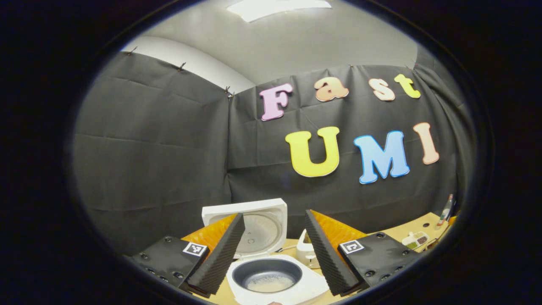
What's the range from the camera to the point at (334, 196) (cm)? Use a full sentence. Looking through the camera, the point at (334, 196) is about 69.6 cm away.
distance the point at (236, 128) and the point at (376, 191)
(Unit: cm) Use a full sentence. The segment joining the point at (236, 128) and the point at (376, 191) has a length of 117.8 cm.
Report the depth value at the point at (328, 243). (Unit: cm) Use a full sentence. The depth of the point at (328, 243) is 7.4 cm.
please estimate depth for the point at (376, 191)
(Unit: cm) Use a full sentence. Seen from the camera, the point at (376, 191) lies at a depth of 57.6 cm.
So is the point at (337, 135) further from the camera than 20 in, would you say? yes
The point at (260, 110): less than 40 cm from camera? no
